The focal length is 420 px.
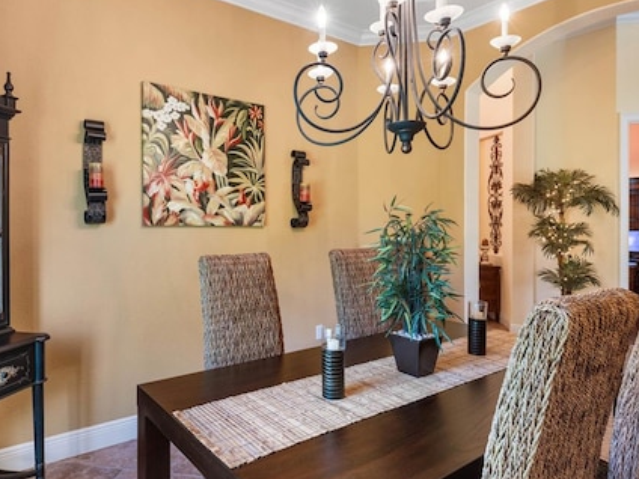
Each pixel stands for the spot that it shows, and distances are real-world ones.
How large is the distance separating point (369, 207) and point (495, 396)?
2.45 meters

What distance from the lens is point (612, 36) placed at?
4656mm

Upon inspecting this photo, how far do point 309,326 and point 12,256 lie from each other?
7.06 ft

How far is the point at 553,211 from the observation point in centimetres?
485

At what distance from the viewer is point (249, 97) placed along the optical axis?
9.98ft

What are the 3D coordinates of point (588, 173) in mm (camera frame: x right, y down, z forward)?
(2824, -701, 4753)

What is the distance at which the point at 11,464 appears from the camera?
2.12 metres

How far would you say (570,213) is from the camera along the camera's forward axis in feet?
16.0

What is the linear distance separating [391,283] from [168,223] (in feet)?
5.41

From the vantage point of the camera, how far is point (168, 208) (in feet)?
8.67

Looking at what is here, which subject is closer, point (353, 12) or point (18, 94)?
point (18, 94)

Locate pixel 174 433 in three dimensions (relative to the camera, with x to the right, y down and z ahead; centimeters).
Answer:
(-43, 56, 120)

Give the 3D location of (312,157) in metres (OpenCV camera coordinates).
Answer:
(-0.07, -0.68, 3.45)

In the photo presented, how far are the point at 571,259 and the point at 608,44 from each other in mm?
2284

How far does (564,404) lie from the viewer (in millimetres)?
789

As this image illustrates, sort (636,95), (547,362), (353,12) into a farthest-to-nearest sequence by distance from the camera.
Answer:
1. (636,95)
2. (353,12)
3. (547,362)

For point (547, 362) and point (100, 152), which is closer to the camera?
point (547, 362)

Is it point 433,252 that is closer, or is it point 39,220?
point 433,252

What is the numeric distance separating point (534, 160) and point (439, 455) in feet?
15.9

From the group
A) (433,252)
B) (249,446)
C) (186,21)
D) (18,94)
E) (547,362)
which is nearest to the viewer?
(547,362)

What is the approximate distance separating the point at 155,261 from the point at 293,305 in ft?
3.84

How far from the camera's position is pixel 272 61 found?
318 centimetres

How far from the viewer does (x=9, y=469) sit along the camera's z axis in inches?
82.5
